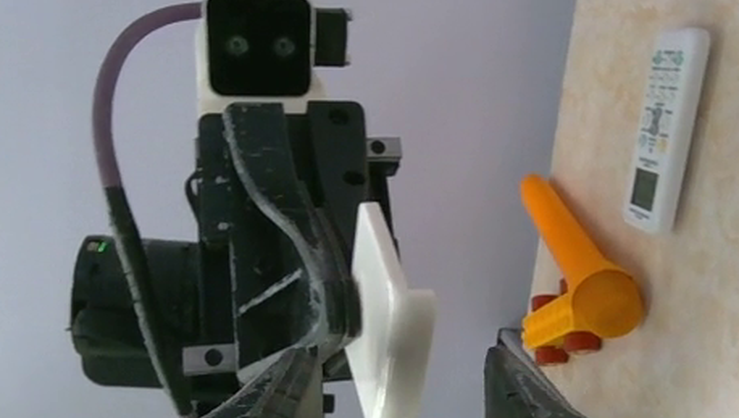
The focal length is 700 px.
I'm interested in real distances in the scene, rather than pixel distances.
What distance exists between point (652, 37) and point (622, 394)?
10.37 inches

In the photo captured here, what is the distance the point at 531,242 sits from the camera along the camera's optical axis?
2.457 ft

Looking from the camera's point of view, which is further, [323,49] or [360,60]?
[360,60]

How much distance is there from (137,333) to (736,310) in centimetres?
32.2

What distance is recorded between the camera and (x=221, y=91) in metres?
0.285

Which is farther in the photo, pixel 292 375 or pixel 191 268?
pixel 191 268

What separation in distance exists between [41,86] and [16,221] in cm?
13.1

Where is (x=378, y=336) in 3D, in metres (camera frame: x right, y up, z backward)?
(0.002, -0.028, -0.151)

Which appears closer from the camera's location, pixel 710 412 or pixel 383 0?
pixel 710 412

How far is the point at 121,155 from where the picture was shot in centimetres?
68.5

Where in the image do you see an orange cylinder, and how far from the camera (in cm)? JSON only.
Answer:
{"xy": [581, 276], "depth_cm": 49.4}

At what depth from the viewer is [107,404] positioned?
0.736m

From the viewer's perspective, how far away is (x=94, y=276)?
0.311 m

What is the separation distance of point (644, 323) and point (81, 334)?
366mm

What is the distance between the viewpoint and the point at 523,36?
701mm

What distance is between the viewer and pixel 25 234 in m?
0.690

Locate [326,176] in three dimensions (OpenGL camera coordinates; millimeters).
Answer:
(-14, 11, -240)

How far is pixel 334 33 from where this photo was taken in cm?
29.3

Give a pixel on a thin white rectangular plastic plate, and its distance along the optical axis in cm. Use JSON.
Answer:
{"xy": [392, 325], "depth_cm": 14.4}
